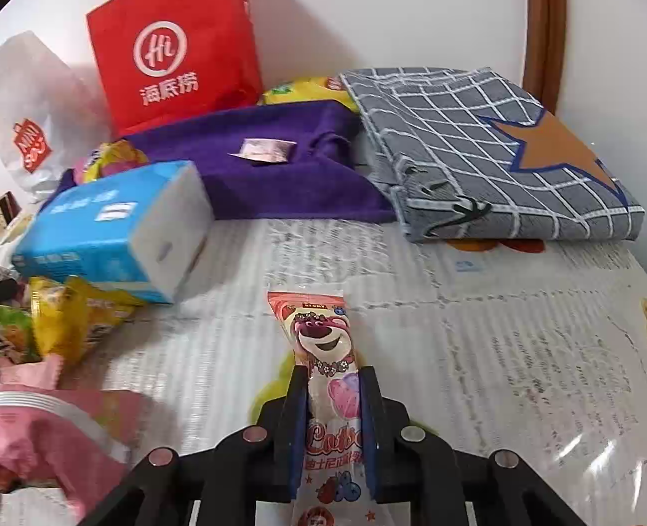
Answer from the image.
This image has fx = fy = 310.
The range from the camera to the spot at pixel [200, 155] is 33.5 centimeters.
From the lens, the spot at pixel [497, 405] is about 10.8 centimeters away.
As the crow flies, the spot at pixel [497, 405] to the spot at pixel [562, 487] is 5.2 centimeters.
Relative to the camera, the spot at pixel [511, 515] sits at a depth of 3.9 centimeters.
